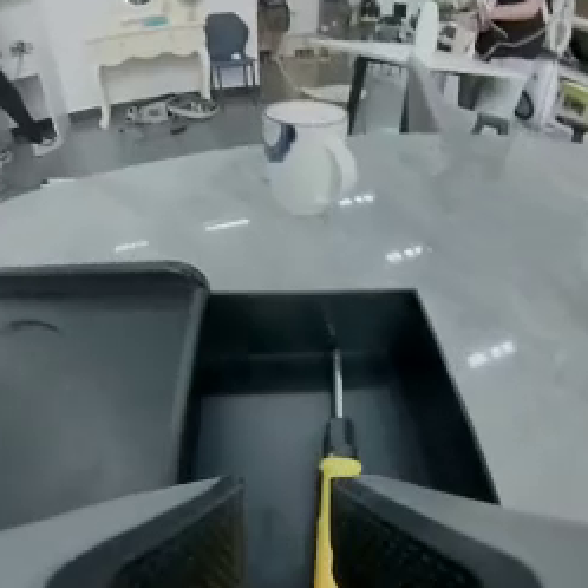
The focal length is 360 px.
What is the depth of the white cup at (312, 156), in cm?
31.1
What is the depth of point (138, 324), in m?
0.16
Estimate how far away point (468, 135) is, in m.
0.54
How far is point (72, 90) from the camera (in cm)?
267.2
